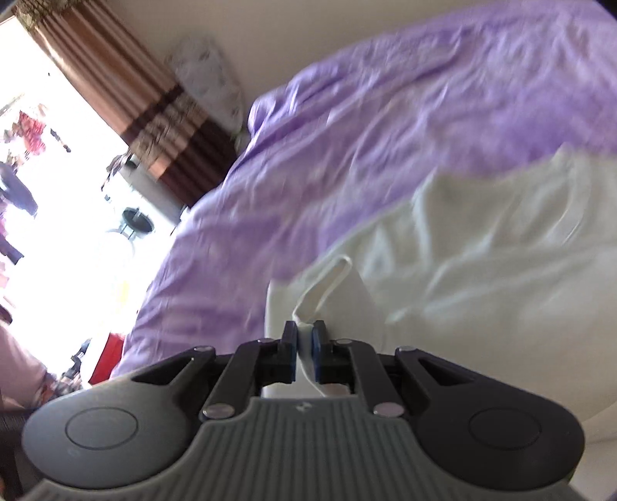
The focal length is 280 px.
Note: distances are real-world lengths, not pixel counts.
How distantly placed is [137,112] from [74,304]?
182.6cm

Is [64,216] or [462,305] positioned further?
[64,216]

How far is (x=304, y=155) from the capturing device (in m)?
0.431

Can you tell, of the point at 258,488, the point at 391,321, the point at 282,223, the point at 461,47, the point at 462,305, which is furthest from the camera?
the point at 461,47

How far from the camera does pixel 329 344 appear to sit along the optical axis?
9.8 centimetres

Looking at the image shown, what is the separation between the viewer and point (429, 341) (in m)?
0.203

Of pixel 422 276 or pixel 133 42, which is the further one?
pixel 133 42

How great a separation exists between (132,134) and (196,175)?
443 millimetres

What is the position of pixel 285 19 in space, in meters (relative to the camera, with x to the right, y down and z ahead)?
(-0.107, -1.384, 1.253)

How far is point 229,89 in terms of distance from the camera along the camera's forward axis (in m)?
1.597

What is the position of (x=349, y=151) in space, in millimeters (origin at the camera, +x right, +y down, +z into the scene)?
(66, -154, 398)

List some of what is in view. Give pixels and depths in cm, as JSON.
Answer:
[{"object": "brown curtain", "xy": [128, 100], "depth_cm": 116.1}]

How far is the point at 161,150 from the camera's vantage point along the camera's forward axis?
1332mm

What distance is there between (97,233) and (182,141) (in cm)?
133.7

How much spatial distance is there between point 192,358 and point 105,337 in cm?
123.0

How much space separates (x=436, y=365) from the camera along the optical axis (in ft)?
0.245

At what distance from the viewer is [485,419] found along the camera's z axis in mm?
46

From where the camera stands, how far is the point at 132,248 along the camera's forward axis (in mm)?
2125
